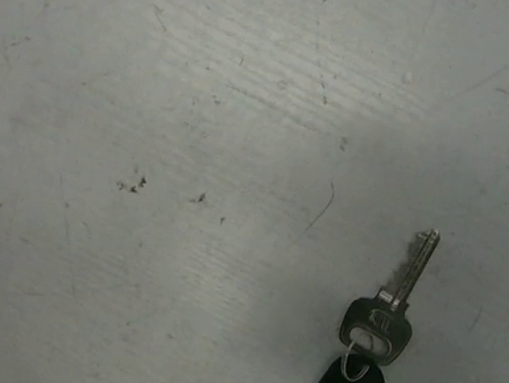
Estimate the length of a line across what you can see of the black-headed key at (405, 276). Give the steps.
Actual span ≈ 5.0 cm
Endpoints: (362, 354), (431, 230)
Span in pixels = √((431 − 362)² + (354 − 230)²) = 142 px
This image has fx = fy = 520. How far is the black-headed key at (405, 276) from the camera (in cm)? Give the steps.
Depth = focal length × actual span / span in pixels = 520 × 5.0 / 142 = 18.3 cm
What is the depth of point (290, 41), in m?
0.174
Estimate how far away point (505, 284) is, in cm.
17.6
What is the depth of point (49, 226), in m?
0.192
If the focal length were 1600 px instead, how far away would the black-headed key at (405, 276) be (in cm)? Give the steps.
Depth = focal length × actual span / span in pixels = 1600 × 5.0 / 142 = 56.3 cm
